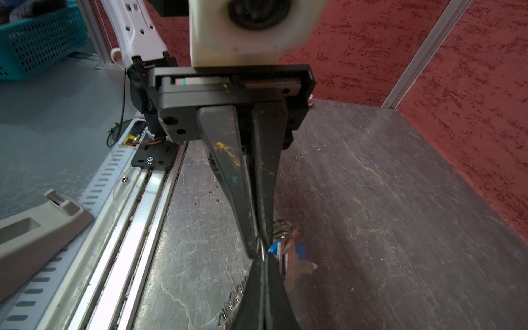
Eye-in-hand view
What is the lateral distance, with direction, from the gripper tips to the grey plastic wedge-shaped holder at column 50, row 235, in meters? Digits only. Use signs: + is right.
-0.258
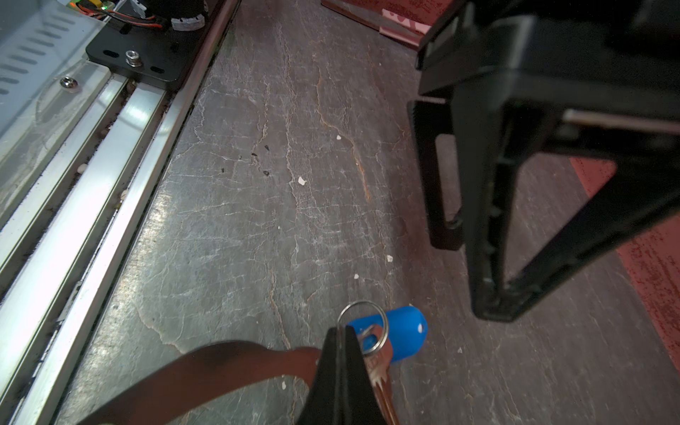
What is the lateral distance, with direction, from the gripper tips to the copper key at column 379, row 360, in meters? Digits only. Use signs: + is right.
0.017
